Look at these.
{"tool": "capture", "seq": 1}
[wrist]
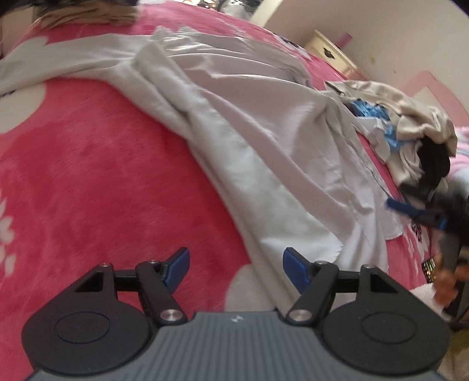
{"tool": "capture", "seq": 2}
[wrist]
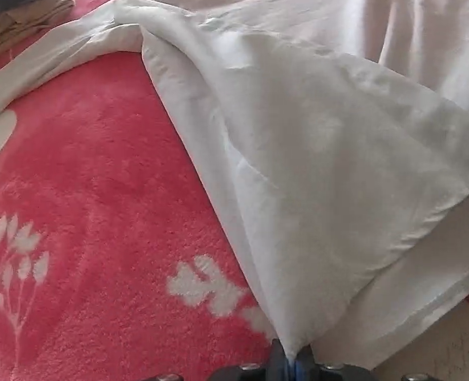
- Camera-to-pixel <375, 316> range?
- 14.2 centimeters.
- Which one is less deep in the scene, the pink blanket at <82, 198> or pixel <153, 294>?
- Pixel <153, 294>.
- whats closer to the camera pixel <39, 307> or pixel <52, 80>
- Pixel <39, 307>.
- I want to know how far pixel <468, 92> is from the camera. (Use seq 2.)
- 22.4 centimeters.
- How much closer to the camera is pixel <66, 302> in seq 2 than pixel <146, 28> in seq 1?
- 14.2 centimeters.
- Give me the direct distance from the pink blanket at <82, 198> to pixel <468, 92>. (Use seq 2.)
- 26.5 centimeters.
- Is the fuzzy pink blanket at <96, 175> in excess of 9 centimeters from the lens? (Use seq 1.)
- Yes.
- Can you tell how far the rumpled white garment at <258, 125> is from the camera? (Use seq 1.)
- 29.1 centimeters.
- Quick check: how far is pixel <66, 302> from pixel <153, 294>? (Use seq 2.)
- 5.0 centimeters.
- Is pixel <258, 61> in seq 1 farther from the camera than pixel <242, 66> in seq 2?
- Yes.
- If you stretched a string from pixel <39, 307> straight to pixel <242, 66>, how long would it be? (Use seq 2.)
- 17.0 centimeters.
